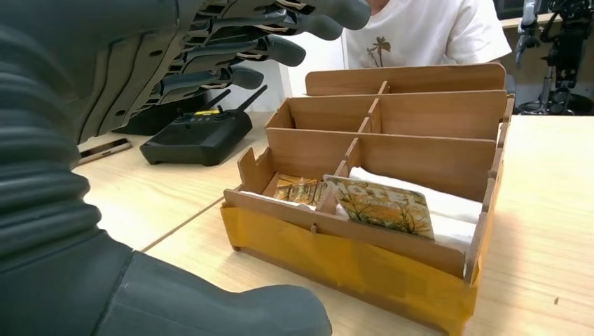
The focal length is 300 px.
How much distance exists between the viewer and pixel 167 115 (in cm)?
75.0

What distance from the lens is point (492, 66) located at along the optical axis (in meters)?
0.232

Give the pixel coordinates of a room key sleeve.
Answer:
(382, 204)

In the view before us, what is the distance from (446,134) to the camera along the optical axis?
0.252m

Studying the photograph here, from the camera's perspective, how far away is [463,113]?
0.782ft

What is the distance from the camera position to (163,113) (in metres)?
0.742

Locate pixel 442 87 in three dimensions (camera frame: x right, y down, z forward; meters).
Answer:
(0.124, -0.072, 0.259)

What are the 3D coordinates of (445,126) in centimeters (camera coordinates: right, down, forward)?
(12.2, -3.7, 25.0)

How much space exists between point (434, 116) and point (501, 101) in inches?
1.86

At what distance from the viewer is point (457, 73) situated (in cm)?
24.8

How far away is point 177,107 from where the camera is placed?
767mm

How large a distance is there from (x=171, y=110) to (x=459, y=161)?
71.4 cm

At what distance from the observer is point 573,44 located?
1541 mm

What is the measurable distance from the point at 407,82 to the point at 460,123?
6.2cm
